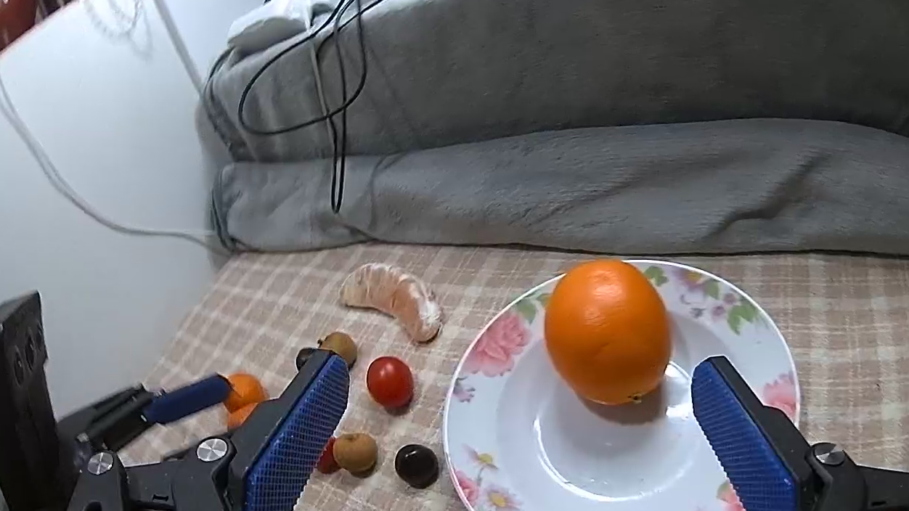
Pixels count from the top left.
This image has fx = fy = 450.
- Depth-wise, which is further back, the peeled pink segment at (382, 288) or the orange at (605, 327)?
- Probably the peeled pink segment.
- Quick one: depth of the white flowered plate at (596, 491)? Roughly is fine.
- About 19 cm from the camera.
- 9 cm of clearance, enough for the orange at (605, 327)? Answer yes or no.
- yes
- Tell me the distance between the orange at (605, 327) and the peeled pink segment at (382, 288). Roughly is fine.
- That's roughly 20 cm.
